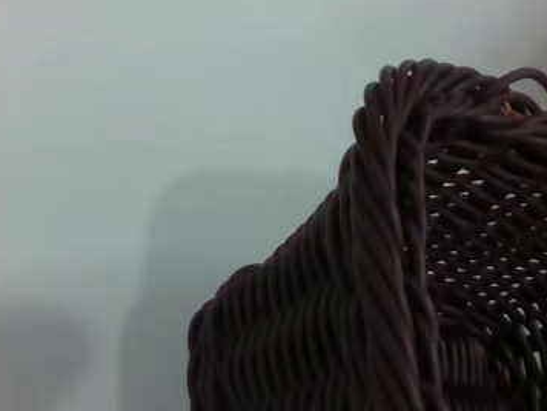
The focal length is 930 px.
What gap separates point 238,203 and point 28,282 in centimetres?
10.8

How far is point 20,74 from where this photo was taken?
0.471m

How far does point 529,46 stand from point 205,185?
20.8 centimetres

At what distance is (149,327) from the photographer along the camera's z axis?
1.404ft

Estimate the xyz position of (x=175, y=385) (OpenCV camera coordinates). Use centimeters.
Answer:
(-4.3, 7.9, 41.0)

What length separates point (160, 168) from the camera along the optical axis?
0.467 m

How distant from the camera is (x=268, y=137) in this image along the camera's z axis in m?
0.480

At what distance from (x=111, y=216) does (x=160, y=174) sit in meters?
0.034

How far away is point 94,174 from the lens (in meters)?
0.458

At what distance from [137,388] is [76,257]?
0.228 ft

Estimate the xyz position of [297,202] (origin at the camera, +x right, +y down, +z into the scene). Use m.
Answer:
(0.012, -0.002, 0.466)

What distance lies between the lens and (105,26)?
49.3cm

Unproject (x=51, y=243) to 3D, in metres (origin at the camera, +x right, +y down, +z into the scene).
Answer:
(-0.105, 0.018, 0.438)

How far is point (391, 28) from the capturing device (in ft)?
1.753

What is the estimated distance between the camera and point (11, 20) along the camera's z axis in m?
0.481

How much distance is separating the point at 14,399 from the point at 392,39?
281mm

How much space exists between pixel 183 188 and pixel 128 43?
91 mm

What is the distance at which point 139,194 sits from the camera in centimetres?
45.8
